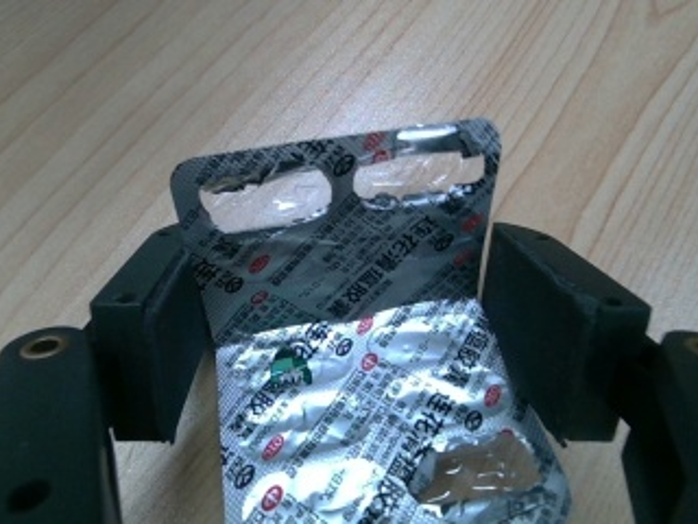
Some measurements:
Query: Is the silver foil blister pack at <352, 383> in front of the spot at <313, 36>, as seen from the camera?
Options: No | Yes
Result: Yes
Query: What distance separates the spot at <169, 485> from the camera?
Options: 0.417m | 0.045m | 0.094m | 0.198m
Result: 0.094m
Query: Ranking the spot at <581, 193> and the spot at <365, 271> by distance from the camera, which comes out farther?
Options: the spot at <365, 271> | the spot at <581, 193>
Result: the spot at <581, 193>
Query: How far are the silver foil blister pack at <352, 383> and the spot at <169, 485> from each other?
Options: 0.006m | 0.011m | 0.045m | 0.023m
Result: 0.045m
